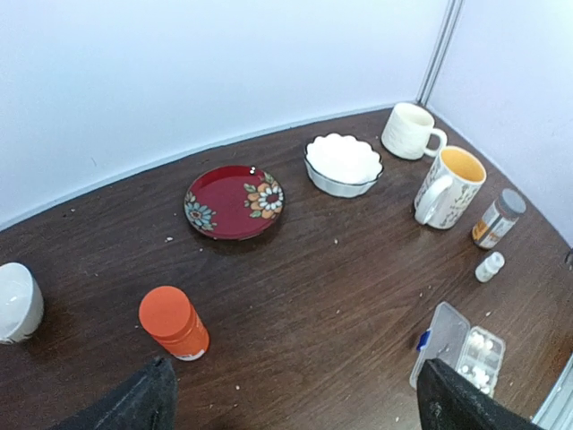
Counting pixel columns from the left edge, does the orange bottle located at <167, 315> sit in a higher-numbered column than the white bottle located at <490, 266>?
No.
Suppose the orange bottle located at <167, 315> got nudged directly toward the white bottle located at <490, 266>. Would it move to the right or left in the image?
Right.
